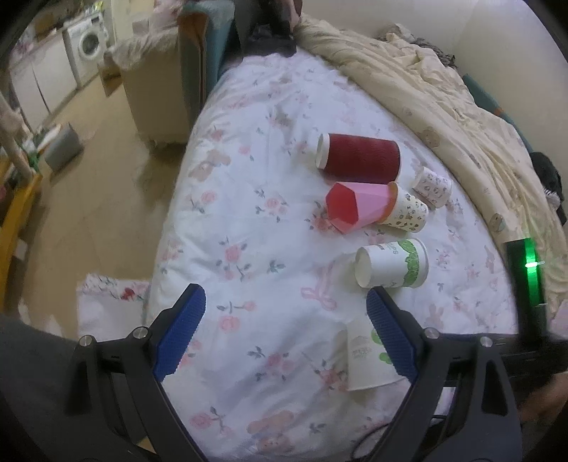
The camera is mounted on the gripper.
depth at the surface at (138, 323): 0.42 m.
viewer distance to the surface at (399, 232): 0.33 m.
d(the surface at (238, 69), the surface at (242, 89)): 0.10 m.
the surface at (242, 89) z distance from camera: 0.39 m.
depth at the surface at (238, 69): 0.42 m.
